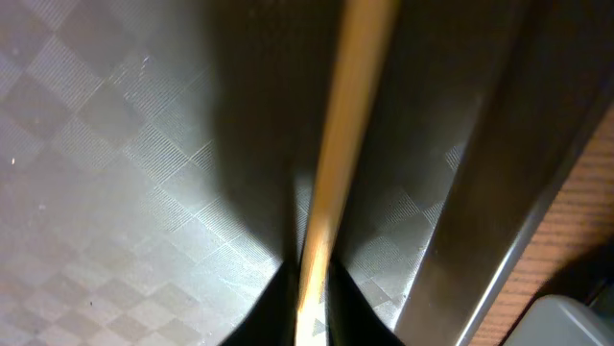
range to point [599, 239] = 9 cm
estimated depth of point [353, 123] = 7 cm
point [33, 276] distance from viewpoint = 10 cm
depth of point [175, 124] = 8 cm
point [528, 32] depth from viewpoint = 6 cm
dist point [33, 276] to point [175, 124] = 8 cm
